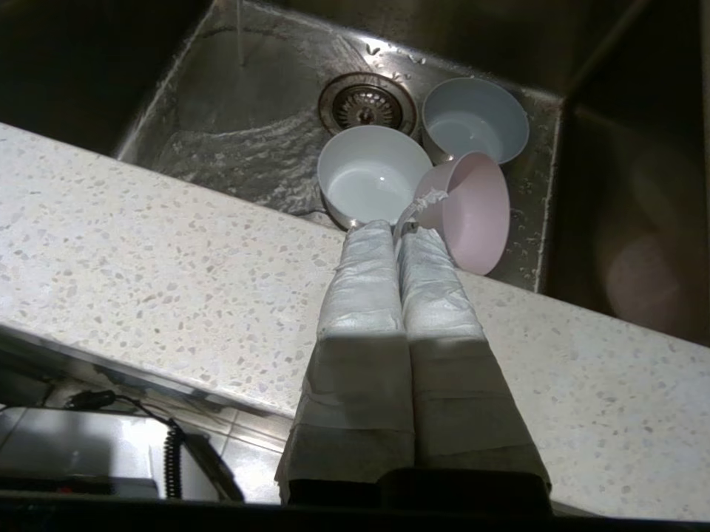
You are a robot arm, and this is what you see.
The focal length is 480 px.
> Please tell me the depth of the counter near (94, 244) as seen from the camera. In cm, please. A rough figure will do. Use a full sentence.
Measured from the camera, the counter near (94, 244) is 23 cm away.
> In this picture, how far from the camera is pixel (705, 440), in cm? A rough figure will do. Use a full sentence.
From the viewpoint of this photo, pixel (705, 440) is 24 cm away.
> What is the distance between the camera and pixel (291, 352), in cm? A rough figure will do. Use a full sentence.
From the viewpoint of this photo, pixel (291, 352) is 23 cm away.
> Which one is deeper in the image, pixel (283, 139) or pixel (127, 232)? Use a full sentence.
Between pixel (127, 232) and pixel (283, 139), the object deeper in the scene is pixel (283, 139).
